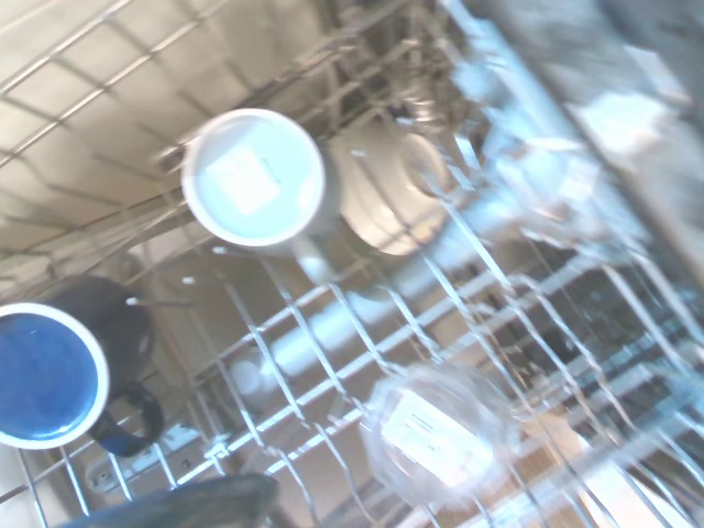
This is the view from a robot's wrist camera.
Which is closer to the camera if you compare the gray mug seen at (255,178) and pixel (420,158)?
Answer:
gray mug seen at (255,178)
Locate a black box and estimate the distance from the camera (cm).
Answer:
Not in this picture
